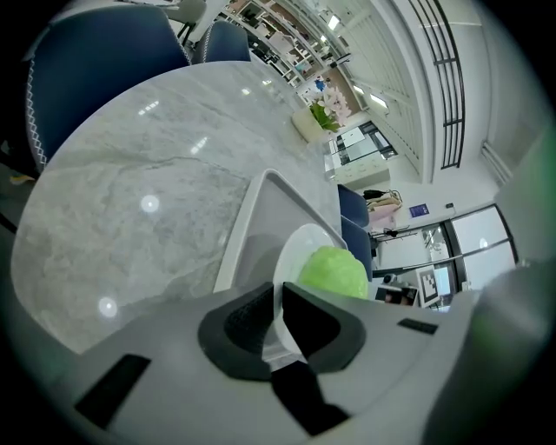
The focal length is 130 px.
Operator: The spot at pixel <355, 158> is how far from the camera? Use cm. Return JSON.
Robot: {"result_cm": 426}
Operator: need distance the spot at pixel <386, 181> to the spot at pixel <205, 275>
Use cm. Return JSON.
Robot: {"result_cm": 470}
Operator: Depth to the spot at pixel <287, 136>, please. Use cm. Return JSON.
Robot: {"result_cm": 35}
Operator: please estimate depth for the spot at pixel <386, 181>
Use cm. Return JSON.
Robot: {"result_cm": 318}
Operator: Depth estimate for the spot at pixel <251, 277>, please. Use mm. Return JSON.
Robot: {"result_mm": 152}
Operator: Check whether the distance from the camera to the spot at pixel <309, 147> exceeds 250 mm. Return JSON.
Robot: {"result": true}
